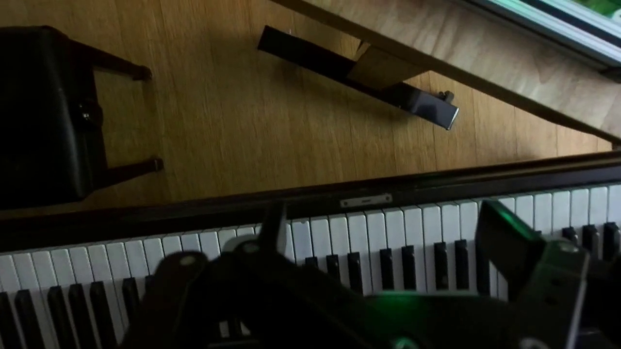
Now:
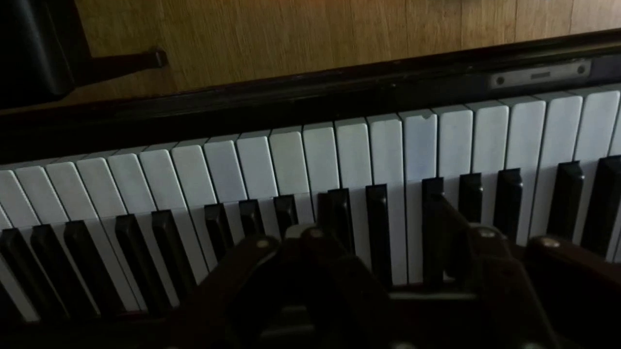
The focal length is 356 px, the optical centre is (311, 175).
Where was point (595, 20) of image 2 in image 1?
[493, 144]
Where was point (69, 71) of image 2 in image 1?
[90, 179]
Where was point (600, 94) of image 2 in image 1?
[392, 212]
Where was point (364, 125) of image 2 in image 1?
hidden
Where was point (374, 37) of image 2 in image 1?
[328, 152]
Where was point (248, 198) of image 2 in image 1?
hidden
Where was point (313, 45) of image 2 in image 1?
[280, 156]
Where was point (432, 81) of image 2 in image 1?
[308, 203]
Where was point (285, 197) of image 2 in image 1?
hidden
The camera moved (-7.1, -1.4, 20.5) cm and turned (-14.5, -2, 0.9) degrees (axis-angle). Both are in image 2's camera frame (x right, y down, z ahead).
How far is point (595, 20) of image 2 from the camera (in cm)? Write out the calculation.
Same point in image 1: (493, 144)
Lens distortion: small
Corrected for the turn = (493, 144) rotated by (14.5, 2, -0.9) degrees = (519, 44)
Parallax in x = 519 - 595 = -76 px
Pixels from centre = 519 - 311 = 208 px
Depth = (focal length * move right - pixels from centre * move ahead) / parallax = (356 * (-7.1) - 208 * 20.5) / (-76) = (-2527.6 - 4264) / (-76) = -6791.6 / (-76) = 89.4 cm
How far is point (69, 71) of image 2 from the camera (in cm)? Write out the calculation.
Same point in image 1: (90, 179)
Lens distortion: small
Corrected for the turn = (90, 179) rotated by (14.5, 2, -0.9) degrees = (100, 92)
Parallax in x = 100 - 69 = 31 px
Pixels from centre = 100 - 311 = -211 px
Depth = (focal length * move right - pixels from centre * move ahead) / parallax = (356 * (-7.1) - (-211) * 20.5) / 31 = (-2527.6 - (-4325.5)) / 31 = 1797.9 / 31 = 58.0 cm
